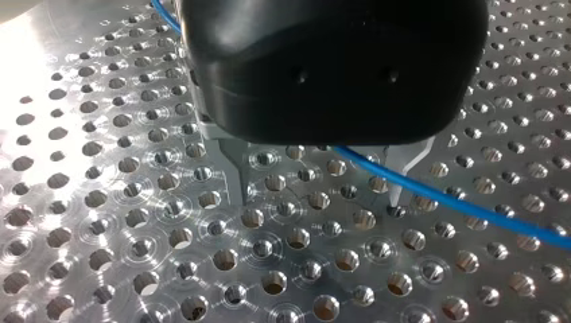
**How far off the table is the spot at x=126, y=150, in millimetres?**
0 millimetres.

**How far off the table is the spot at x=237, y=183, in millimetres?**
17 millimetres.

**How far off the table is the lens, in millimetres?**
140 millimetres.

